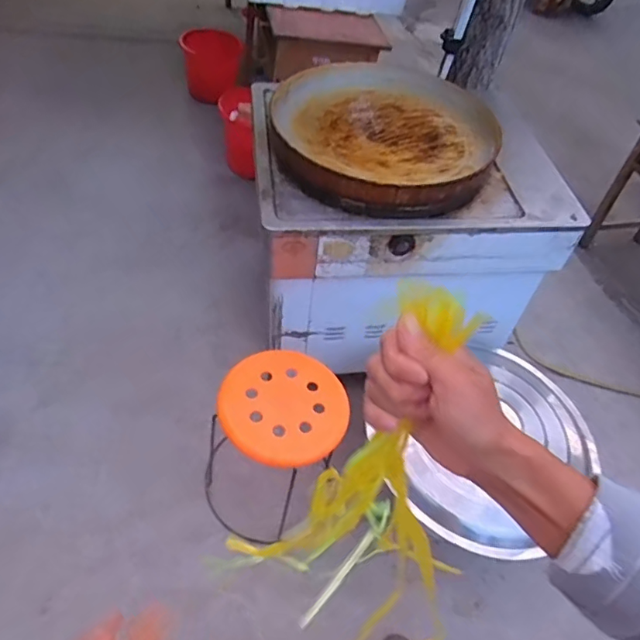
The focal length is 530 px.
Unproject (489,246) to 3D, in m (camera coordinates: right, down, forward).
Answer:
(0.389, -0.168, 1.209)

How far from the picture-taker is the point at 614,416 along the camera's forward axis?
2.017 meters

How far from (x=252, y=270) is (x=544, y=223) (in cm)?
100.8

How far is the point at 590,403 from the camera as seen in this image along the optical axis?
2.013 m

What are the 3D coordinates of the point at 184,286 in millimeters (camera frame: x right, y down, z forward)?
(-447, -112, 1743)

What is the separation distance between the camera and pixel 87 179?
244.0cm

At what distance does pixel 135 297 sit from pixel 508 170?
115.0 centimetres

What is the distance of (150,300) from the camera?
5.504 feet

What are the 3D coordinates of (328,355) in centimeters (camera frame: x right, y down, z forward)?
(2.4, 9.6, 144.0)

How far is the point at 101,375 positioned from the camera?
1526 millimetres

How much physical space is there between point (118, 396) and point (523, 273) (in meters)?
1.154

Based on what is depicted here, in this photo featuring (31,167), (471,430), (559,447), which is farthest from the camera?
(31,167)

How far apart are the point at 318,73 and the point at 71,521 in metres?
1.333

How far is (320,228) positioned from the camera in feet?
3.661

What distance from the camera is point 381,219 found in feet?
3.763

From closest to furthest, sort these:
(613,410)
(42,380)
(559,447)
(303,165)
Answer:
(303,165), (559,447), (42,380), (613,410)

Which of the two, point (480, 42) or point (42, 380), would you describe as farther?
point (480, 42)

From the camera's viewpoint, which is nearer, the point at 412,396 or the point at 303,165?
the point at 412,396

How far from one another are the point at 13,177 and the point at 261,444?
6.484ft

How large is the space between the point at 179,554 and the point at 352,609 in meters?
0.442

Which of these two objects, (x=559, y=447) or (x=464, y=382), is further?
(x=559, y=447)

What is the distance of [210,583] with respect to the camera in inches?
48.80

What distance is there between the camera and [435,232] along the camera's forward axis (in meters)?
1.163
